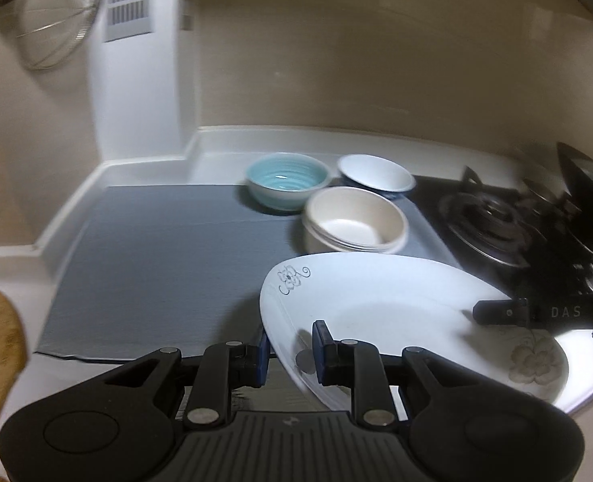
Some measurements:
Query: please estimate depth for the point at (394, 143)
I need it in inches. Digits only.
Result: 24.3
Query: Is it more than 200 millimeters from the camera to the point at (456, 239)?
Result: yes
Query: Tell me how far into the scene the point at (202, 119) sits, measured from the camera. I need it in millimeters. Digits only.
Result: 551
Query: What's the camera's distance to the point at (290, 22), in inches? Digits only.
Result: 17.7
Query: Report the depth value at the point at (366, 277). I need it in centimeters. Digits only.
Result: 21.6
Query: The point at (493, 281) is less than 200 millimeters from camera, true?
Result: no
